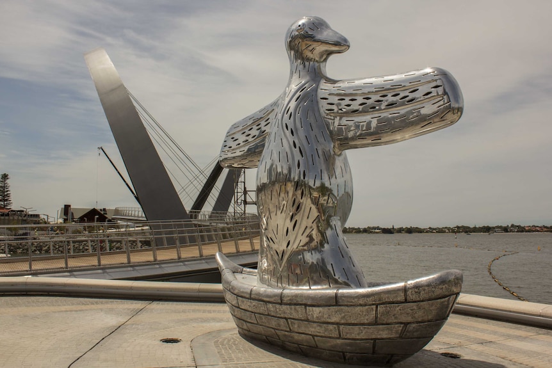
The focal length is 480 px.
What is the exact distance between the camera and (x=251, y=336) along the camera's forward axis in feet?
16.9

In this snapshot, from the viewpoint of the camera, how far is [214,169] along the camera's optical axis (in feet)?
123

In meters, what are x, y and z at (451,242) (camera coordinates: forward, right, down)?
(66.62, 24.40, 8.21)

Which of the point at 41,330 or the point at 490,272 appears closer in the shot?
the point at 41,330

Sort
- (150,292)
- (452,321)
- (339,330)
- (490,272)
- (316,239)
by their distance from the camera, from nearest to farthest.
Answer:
1. (339,330)
2. (316,239)
3. (452,321)
4. (150,292)
5. (490,272)

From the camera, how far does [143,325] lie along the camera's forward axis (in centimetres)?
591

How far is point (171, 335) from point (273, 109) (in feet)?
9.36

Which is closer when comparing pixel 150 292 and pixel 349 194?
pixel 349 194

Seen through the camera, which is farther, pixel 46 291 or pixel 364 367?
pixel 46 291

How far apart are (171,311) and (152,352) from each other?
2.56 meters

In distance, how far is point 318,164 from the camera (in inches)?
193

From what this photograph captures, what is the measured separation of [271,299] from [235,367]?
2.36 feet

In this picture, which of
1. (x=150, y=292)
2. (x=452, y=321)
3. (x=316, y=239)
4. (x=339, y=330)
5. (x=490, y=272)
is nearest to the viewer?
(x=339, y=330)

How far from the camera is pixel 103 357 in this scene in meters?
4.33

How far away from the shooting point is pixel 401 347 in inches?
155

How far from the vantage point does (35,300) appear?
7633 mm

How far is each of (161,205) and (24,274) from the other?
7767 millimetres

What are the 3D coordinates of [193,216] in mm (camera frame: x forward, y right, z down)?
(30531, -5253, 2085)

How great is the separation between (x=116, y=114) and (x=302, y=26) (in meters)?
14.7

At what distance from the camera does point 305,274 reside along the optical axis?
4.77m

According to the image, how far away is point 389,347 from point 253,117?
332 centimetres

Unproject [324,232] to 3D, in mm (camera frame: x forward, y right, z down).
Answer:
(4832, 488, 492)

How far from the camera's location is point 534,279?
20891 mm
